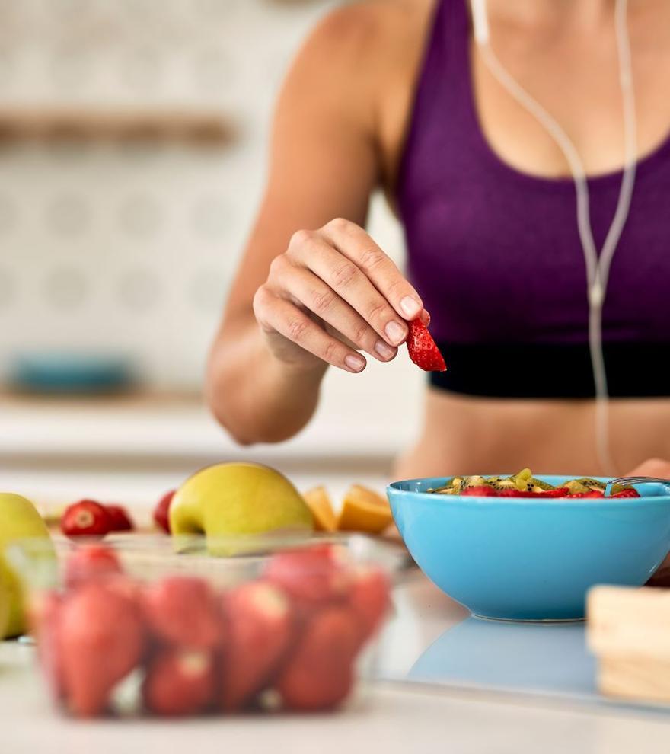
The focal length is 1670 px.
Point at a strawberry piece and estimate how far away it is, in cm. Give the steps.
Position in the image: (97, 645)
Endpoints: (87, 717), (106, 586)
Size in pixels = √((106 - 87)² + (717 - 586)²) = 132 px
Real size ≈ 5.7 cm
Distance = focal length · real size / size in pixels = 1670 · 5.7 / 132 = 72.1 cm
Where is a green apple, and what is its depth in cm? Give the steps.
Position in the image: (238, 503)
Endpoints: (170, 506), (305, 503)
Size in pixels = √((305 - 170)² + (506 - 503)²) = 135 px
Real size ≈ 8.0 cm
Distance = focal length · real size / size in pixels = 1670 · 8.0 / 135 = 99.0 cm
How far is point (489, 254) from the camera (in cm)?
136.1
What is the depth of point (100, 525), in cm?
102.7
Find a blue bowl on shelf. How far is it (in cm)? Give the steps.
Position in the image: (70, 372)
Endpoints: (9, 371), (131, 374)
Size in pixels = √((131 - 9)² + (374 - 371)²) = 122 px
Real size ≈ 19.1 cm
Distance = focal length · real size / size in pixels = 1670 · 19.1 / 122 = 261.5 cm
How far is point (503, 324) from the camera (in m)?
1.39
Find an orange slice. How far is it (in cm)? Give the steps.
Position in the image: (364, 511)
Endpoints: (342, 507), (392, 516)
Size in pixels = √((392 - 342)² + (516 - 507)²) = 51 px
Real size ≈ 3.3 cm
Distance = focal length · real size / size in pixels = 1670 · 3.3 / 51 = 108.1 cm
